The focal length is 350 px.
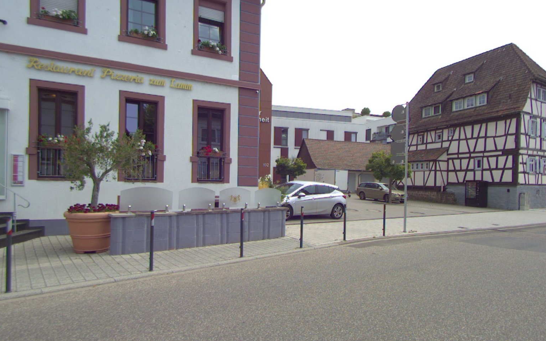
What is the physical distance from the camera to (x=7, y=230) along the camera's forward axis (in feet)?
14.9

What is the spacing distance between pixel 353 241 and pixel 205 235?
3915 millimetres

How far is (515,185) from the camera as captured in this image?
25.7 metres

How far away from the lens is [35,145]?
29.0 feet

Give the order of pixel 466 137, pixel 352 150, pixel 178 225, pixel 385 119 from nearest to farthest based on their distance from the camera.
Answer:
pixel 178 225
pixel 466 137
pixel 352 150
pixel 385 119

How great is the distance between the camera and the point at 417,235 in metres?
11.0

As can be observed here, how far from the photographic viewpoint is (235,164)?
1151 cm

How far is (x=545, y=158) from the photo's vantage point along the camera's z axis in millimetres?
28264

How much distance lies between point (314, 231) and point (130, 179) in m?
5.58

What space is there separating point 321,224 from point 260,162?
520 inches

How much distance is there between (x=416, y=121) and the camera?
110 feet

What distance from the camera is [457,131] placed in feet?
96.9

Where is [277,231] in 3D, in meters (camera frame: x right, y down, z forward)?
(0.13, 1.68, 10.10)

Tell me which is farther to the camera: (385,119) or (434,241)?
(385,119)

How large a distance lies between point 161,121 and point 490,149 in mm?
25596

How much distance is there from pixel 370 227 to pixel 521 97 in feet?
67.4

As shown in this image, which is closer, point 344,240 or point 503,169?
point 344,240

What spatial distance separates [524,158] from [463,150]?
3.99 meters

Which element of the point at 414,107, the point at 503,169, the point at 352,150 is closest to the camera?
the point at 503,169

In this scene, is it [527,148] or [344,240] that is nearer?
[344,240]

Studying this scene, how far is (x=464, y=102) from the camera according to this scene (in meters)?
30.2

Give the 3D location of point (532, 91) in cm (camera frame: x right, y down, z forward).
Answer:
(1896, -554, 2725)

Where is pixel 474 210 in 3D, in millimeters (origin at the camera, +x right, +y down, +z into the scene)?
(11211, 2162, 20378)
